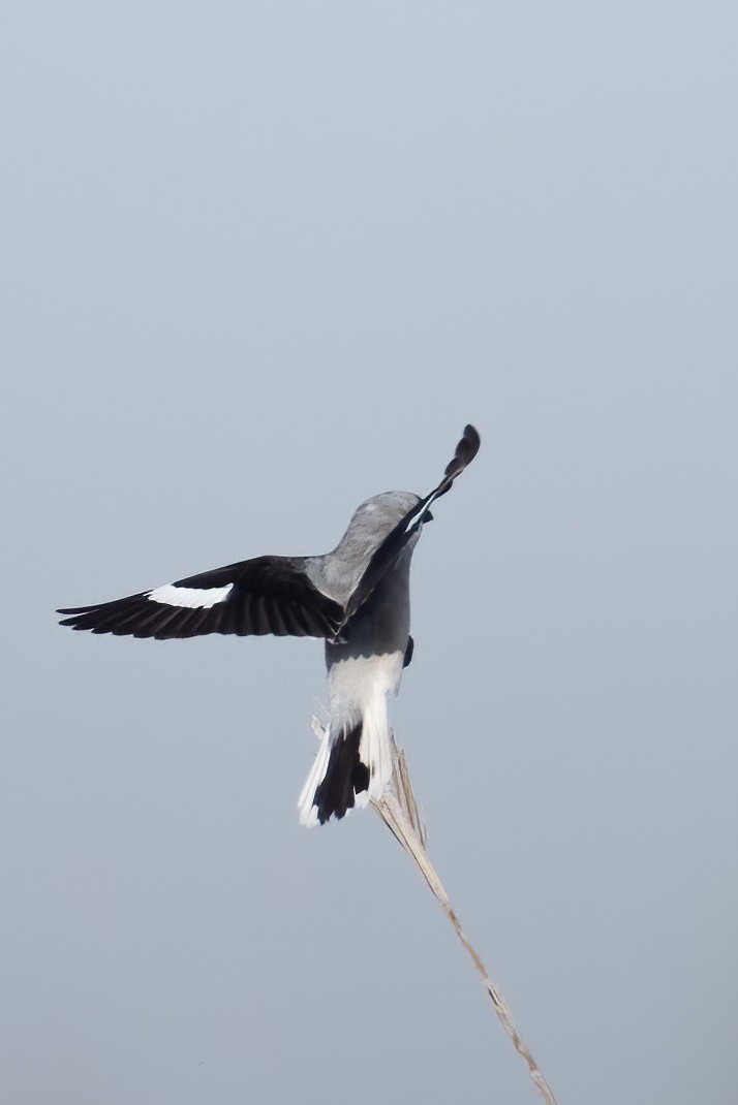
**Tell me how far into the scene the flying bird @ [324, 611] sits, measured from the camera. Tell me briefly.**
71.5 cm from the camera.

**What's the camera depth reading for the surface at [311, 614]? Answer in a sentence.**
It's 71.3 cm away.

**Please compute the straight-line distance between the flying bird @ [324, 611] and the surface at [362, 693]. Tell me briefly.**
Close to 5.3 cm.

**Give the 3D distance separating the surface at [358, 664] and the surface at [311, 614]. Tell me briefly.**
About 4.7 cm.

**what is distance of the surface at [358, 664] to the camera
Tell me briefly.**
Somewhere near 74.8 cm.

